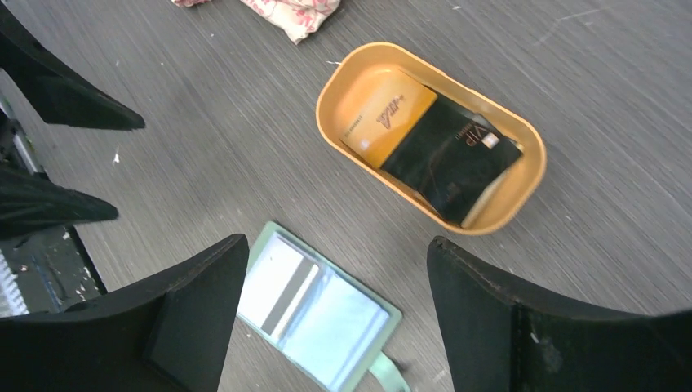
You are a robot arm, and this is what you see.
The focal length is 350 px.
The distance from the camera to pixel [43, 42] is 18.9 in.
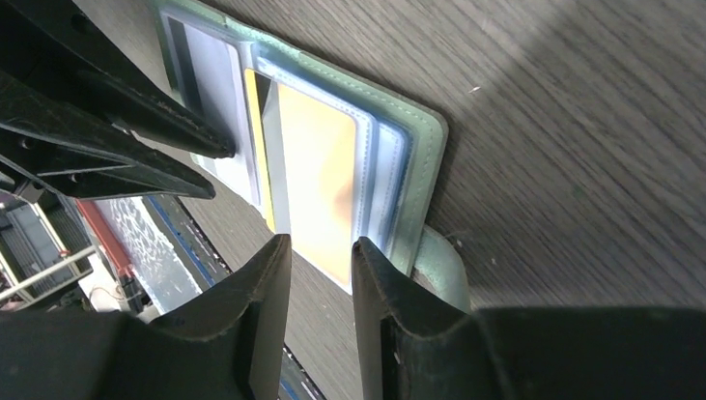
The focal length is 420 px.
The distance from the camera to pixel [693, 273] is 3.6 in.
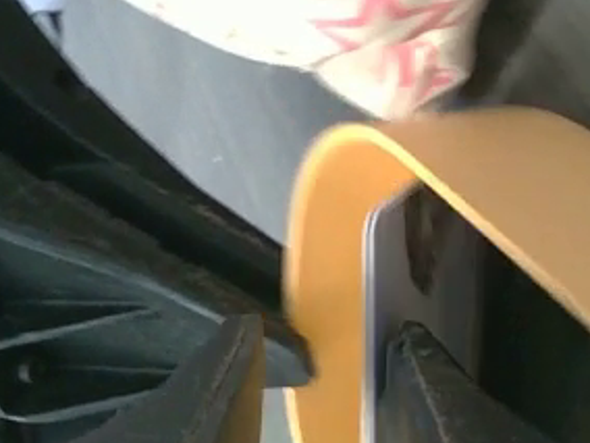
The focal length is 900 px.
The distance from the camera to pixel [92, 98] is 8.2 in.
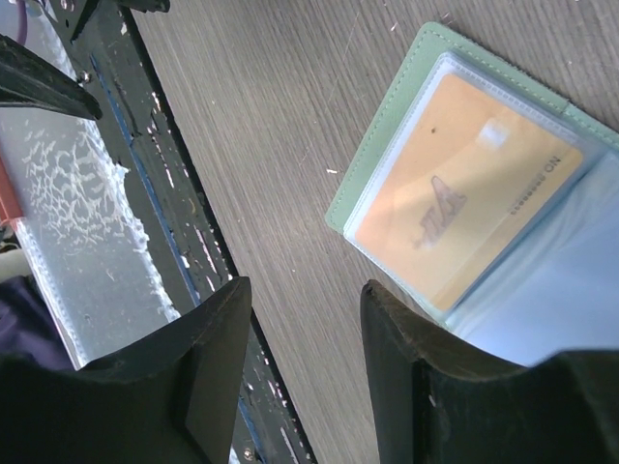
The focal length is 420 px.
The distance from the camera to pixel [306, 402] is 11.4 in.
